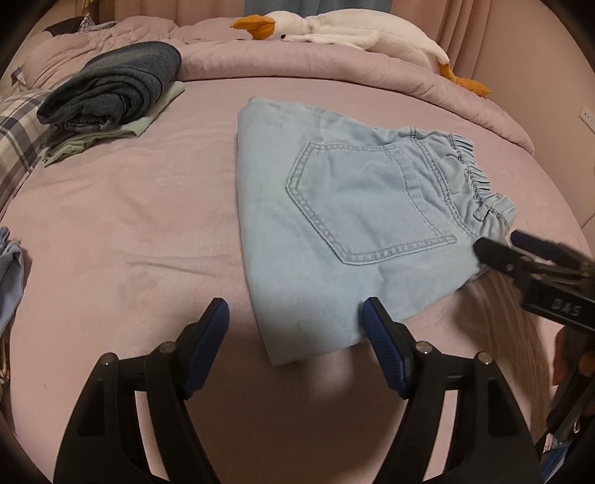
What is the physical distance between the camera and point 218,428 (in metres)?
0.08

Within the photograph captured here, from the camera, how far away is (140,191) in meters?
0.16

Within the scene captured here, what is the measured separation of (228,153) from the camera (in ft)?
0.64

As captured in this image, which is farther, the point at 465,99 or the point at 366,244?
the point at 465,99

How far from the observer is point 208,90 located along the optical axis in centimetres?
29.8

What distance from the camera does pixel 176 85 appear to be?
0.28m

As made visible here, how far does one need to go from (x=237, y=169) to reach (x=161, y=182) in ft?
0.26

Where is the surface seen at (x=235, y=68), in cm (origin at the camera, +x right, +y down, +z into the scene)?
(-11.6, -32.6, 32.4)

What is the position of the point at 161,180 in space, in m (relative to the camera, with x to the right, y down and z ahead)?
(-0.117, -0.053, 0.166)

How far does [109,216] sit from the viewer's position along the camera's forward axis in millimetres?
138

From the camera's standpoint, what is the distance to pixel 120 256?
121 mm

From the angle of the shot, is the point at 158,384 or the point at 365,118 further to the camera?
the point at 365,118

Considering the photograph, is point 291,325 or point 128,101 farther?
point 128,101

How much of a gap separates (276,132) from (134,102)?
0.700ft

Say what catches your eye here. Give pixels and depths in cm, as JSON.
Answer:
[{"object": "pink bed", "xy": [130, 223], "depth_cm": 13.7}]

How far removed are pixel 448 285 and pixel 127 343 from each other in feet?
0.63

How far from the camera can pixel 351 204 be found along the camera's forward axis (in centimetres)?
14.3

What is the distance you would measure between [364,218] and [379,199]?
0.079 ft
